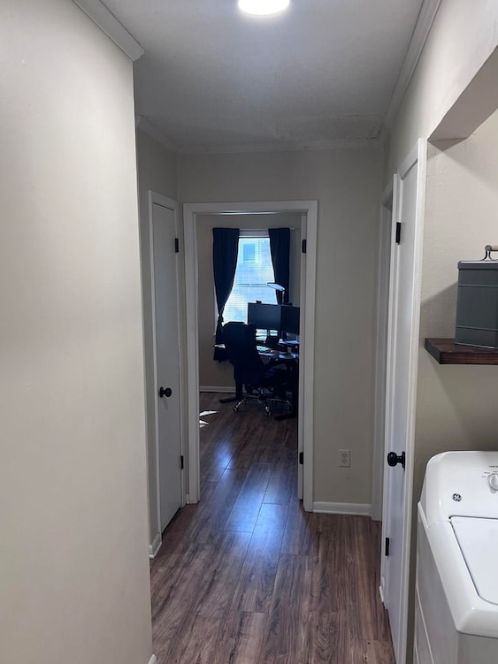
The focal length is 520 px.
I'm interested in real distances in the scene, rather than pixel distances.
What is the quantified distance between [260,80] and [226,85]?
0.51 ft

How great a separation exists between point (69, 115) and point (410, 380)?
133cm

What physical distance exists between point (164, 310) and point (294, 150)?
1.30 meters

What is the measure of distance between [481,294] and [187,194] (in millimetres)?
2393

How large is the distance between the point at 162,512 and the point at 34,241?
2347mm

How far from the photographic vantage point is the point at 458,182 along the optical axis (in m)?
1.63

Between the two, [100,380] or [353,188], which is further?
[353,188]

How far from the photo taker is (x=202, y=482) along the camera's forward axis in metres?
4.01

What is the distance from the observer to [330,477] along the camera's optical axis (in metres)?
3.51

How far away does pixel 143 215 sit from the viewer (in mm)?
2792

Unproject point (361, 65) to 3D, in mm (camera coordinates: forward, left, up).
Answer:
(2044, -435, 1031)

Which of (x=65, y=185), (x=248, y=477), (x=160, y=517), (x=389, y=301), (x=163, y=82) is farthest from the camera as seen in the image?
(x=248, y=477)

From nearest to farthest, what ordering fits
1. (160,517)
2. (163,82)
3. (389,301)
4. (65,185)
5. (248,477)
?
(65,185) → (163,82) → (389,301) → (160,517) → (248,477)

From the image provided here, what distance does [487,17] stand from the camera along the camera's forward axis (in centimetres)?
99

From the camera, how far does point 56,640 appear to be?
133cm

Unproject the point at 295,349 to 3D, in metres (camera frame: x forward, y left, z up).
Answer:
(5.90, -0.53, -0.20)

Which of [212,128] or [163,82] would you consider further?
[212,128]

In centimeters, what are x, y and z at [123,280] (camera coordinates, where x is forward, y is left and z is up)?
(176, 42, 17)

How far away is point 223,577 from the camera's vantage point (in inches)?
109

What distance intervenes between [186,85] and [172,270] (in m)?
1.29

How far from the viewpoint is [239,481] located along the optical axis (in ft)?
13.1

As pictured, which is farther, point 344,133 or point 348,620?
point 344,133

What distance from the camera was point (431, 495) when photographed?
1.46 metres
